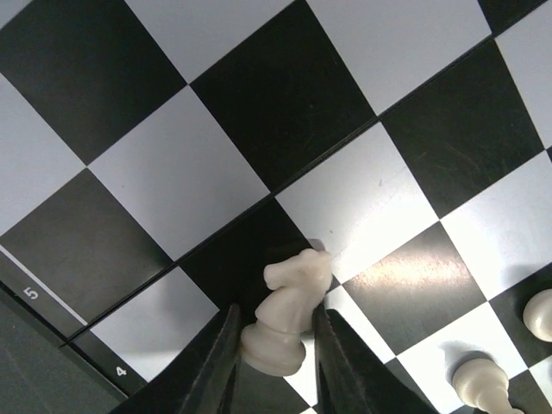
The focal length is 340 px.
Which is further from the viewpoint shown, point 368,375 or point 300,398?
point 300,398

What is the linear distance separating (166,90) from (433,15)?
6.3 cm

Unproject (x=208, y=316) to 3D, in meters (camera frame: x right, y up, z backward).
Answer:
(-0.019, -0.030, -0.094)

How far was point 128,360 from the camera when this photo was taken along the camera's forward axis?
98 mm

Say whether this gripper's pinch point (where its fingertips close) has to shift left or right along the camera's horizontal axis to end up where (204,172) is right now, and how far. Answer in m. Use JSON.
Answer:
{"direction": "left", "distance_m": 0.018}

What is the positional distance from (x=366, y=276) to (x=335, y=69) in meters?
0.05

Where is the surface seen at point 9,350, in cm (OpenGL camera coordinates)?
(-8.9, -4.7, -11.2)

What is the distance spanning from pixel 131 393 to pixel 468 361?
0.341 ft

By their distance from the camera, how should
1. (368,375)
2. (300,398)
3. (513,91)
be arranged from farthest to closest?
(300,398), (513,91), (368,375)

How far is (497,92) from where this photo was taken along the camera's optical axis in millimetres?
81

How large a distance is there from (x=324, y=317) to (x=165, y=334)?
46 millimetres

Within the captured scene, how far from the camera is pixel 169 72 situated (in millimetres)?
75

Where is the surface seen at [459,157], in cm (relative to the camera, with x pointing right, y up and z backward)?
(4.6, 1.3, -8.5)

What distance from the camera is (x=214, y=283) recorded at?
0.300ft

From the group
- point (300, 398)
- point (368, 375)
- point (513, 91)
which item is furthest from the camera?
point (300, 398)

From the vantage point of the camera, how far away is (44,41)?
0.07 metres

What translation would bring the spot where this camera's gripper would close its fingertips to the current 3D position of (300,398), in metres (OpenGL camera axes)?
(0.007, -0.026, -0.010)

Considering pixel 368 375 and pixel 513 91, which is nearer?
pixel 368 375

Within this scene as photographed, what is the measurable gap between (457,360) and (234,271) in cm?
7.6

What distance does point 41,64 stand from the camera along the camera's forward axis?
73mm

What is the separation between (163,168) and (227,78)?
0.086ft

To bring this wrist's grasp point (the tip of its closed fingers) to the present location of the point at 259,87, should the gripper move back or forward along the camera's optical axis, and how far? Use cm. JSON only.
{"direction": "back", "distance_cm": 1.8}

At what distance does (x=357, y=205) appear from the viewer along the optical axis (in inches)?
3.44

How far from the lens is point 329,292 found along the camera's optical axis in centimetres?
9.4

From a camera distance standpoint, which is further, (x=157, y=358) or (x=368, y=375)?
(x=157, y=358)

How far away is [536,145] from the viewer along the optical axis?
0.09 meters

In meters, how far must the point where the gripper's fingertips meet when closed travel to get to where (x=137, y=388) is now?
0.05
